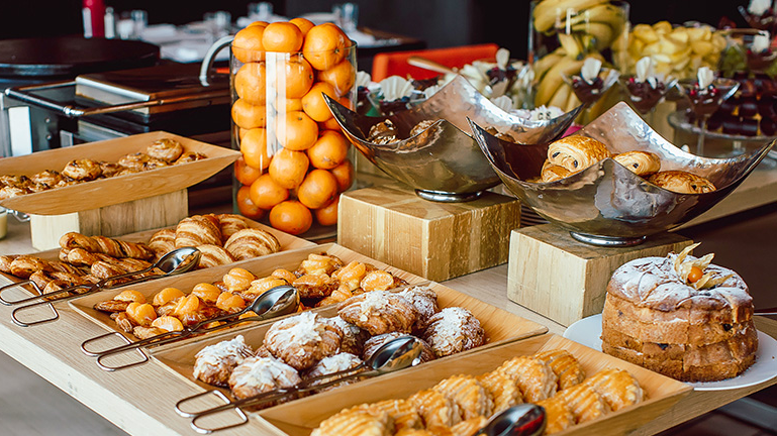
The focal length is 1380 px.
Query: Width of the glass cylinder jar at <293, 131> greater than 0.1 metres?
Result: yes
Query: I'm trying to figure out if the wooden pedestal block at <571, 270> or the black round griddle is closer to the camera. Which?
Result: the wooden pedestal block
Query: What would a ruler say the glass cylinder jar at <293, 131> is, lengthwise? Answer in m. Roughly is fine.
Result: 0.3 metres
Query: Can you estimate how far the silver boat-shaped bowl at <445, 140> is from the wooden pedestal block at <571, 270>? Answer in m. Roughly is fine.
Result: 0.3 metres
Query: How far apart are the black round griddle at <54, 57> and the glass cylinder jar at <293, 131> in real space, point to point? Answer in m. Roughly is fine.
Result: 0.8 metres
